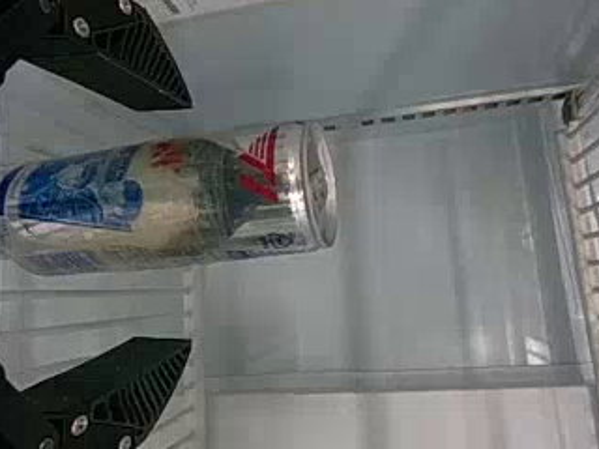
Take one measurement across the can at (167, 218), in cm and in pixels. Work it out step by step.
Real size ≈ 4.9 cm
Opposite edges: (159, 142), (173, 267)
Size in pixels = √((173 − 159)² + (267 − 142)²) = 126 px
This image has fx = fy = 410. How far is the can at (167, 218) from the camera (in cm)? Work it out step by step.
Depth = focal length × real size / size in pixels = 410 × 4.9 / 126 = 15.9 cm
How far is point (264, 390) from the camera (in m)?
0.305
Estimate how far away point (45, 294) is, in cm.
17.9
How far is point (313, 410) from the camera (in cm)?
28.9
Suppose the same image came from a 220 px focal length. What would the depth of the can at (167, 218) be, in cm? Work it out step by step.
Depth = focal length × real size / size in pixels = 220 × 4.9 / 126 = 8.6 cm
